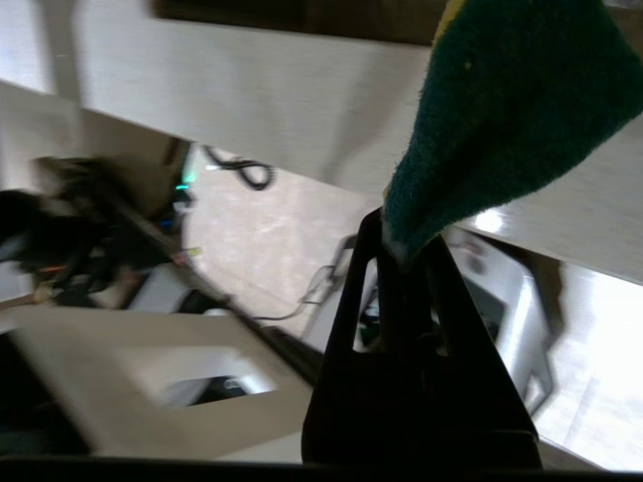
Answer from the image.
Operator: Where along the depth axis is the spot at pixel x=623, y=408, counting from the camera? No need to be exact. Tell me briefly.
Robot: About 39 inches from the camera.
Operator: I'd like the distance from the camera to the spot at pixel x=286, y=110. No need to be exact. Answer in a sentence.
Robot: I'd say 13 inches.
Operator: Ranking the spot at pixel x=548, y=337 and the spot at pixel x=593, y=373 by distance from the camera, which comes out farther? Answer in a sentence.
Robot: The spot at pixel x=593, y=373 is farther.
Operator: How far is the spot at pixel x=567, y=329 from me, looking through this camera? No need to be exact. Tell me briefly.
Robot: 41 inches.
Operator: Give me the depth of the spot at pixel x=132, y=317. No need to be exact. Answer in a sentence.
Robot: I'd estimate 14 inches.
